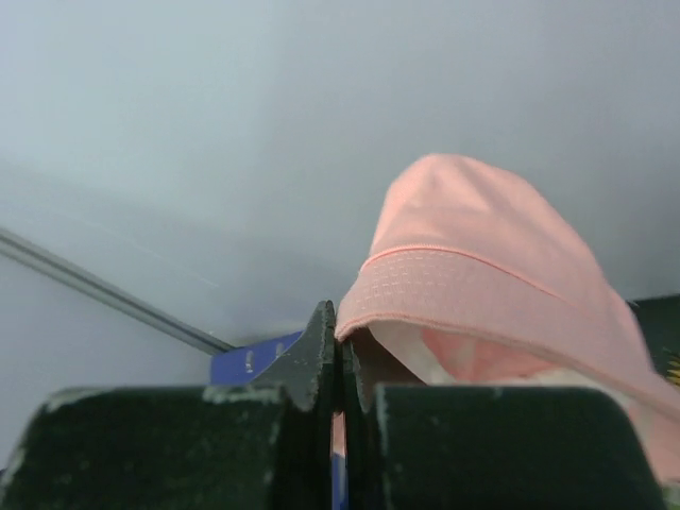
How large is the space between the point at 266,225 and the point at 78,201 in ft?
0.84

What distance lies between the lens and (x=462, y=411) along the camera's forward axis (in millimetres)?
33

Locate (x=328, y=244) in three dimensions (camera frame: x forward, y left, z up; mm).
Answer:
(534, 20, 19)

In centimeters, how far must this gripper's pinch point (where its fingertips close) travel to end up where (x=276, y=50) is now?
25.6

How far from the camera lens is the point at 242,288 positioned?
26.82 inches

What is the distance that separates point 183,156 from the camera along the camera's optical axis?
0.44m

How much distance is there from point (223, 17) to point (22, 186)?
41.0 cm

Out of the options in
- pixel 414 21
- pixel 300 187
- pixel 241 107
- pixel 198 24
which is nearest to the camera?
pixel 414 21

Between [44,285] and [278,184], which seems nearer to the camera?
[278,184]

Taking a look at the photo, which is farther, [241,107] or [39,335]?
[39,335]

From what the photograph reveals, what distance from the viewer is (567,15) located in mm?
269

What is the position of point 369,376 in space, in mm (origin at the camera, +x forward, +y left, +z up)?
(84, -5, -24)

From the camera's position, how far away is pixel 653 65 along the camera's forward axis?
0.936 feet

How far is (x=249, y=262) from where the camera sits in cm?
60.5

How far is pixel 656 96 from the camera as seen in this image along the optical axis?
30.3 centimetres

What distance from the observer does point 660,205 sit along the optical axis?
1.284 ft

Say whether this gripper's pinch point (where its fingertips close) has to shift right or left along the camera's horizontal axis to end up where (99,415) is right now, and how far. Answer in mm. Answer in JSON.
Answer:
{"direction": "left", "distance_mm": 18}

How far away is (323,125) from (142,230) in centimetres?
34.0

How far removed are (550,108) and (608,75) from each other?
4.2cm

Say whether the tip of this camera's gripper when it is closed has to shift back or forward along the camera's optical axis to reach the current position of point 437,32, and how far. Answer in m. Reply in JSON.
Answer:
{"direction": "forward", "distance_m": 0.142}

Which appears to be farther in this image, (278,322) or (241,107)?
(278,322)

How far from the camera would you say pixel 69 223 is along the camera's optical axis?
1.951 ft

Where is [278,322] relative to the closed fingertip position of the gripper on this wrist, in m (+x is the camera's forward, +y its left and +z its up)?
(0.628, 0.120, -0.098)

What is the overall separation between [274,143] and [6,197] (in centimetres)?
43.0

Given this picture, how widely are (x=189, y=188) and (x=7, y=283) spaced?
0.42 m

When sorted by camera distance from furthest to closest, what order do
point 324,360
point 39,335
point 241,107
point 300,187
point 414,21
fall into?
point 39,335, point 300,187, point 241,107, point 414,21, point 324,360

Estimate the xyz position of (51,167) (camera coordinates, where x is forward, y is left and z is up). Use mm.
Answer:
(491, 349, 110)
